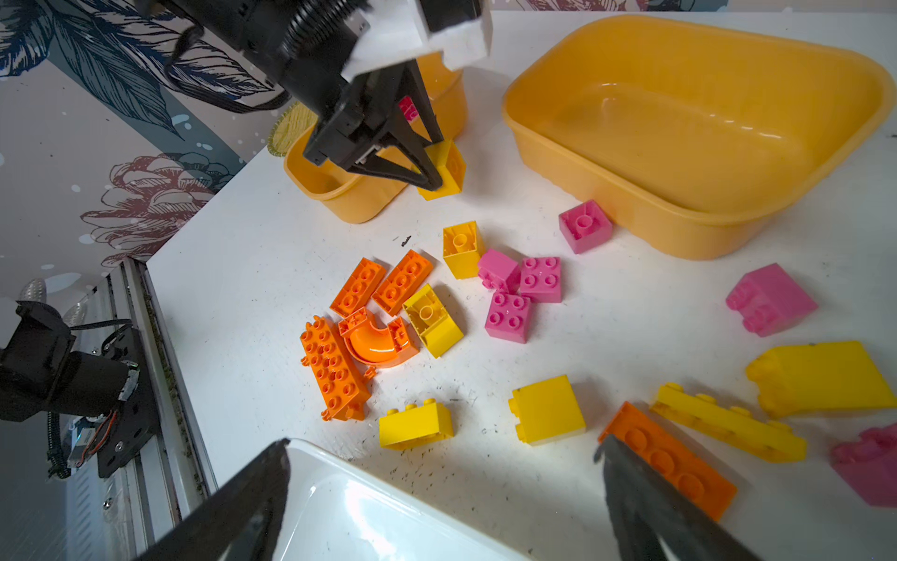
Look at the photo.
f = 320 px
Seen from the camera, does reaching the yellow brick at x=543, y=404 from its right put the hand between the yellow block at x=789, y=380 and the yellow brick at x=543, y=404?
a) no
b) yes
b) yes
To keep a tool well away from the yellow block at x=789, y=380, on which side of the yellow brick at x=543, y=404 should it wait, right or left in the image?
a) right
b) left
b) left
